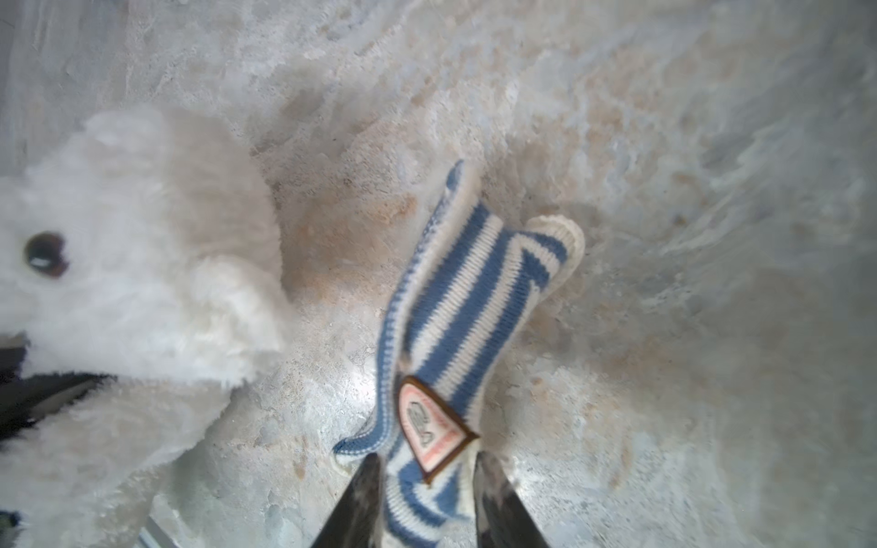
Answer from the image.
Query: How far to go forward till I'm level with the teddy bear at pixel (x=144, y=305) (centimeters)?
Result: The teddy bear at pixel (x=144, y=305): 3.6 cm.
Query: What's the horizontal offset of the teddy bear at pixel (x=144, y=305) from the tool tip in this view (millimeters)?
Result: 97 mm to the left or so.
